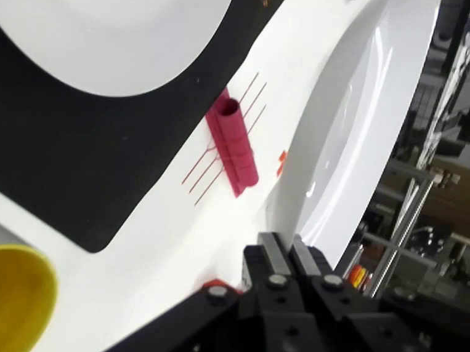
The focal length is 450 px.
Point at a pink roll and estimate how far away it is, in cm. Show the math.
Location: (236, 143)
Opposite edges: (214, 148), (248, 137)
Span in pixels = sqrt((248 - 214)^2 + (148 - 137)^2) = 36 px
Actual span: about 4.0 cm
Distance = focal length * actual span / span in pixels = 450 * 4.0 / 36 = 50.0 cm
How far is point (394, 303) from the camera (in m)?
0.122
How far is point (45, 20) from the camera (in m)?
0.244
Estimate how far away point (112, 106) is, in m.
0.344
